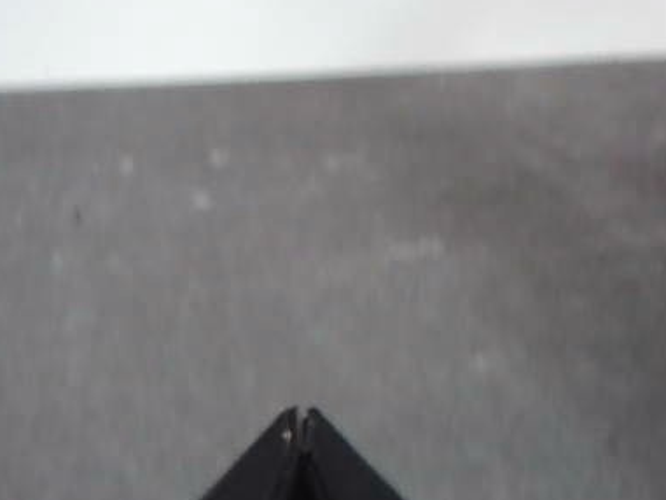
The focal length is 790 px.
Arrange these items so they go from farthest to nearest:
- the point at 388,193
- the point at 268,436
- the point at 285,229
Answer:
1. the point at 388,193
2. the point at 285,229
3. the point at 268,436

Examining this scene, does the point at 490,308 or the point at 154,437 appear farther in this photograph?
the point at 490,308

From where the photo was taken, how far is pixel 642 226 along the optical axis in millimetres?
485

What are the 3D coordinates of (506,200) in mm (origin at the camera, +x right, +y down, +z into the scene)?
(111, -32, 516)

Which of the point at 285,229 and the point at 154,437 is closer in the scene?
the point at 154,437

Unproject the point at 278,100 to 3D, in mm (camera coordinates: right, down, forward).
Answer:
(-47, -129, 690)

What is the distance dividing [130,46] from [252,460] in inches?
26.00

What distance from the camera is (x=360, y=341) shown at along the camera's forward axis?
1.223ft

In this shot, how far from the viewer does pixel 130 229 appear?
0.469m

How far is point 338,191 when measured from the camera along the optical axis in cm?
52.2

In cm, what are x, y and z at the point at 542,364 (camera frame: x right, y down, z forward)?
(9.4, 5.2, 36.0)

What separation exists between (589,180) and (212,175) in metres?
0.255

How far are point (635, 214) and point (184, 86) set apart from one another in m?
0.411

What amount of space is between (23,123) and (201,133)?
0.480 ft

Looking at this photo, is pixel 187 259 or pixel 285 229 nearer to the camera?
pixel 187 259

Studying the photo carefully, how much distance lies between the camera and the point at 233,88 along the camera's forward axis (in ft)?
2.358

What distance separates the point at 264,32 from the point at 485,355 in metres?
0.459

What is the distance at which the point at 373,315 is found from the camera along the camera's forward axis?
0.393 meters

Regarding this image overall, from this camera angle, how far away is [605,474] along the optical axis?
30.0 cm

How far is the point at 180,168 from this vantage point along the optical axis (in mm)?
551

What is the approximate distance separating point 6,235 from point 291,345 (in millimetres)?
201

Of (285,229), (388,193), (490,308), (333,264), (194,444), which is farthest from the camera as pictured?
(388,193)

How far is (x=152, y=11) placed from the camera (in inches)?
27.64
